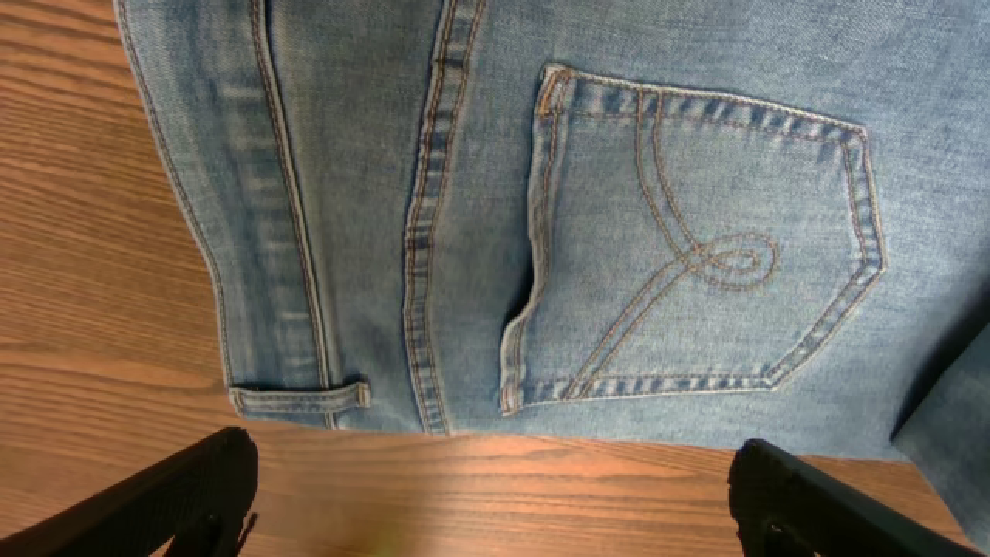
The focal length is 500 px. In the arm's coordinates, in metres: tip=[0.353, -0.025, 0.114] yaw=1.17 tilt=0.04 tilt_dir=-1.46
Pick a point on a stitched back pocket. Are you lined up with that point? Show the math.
Stitched back pocket: pixel (698, 265)
Spot straight below the gripper: (506, 228)
Offset right in the image ≈ 0.080 m
Offset up in the image ≈ -0.015 m
Image right, in the arm's axes = (cos(yaw), sin(yaw)) = (cos(1.17), sin(1.17)) = (0.390, 0.921)
Image up, in the arm's axes = (-sin(yaw), cos(yaw)) = (-0.921, 0.390)
Move = offset right × image right + offset up × image up = 0.080 × (0.390, 0.921) + (-0.015) × (-0.921, 0.390) = (0.045, 0.068) m
Goal = tip + move = (0.353, -0.025) + (0.045, 0.068) = (0.398, 0.043) m
Length of the move = √(0.045² + 0.068²) = 0.082 m
Lined up (within 0.02 m)? 0.082 ≥ 0.02, so no
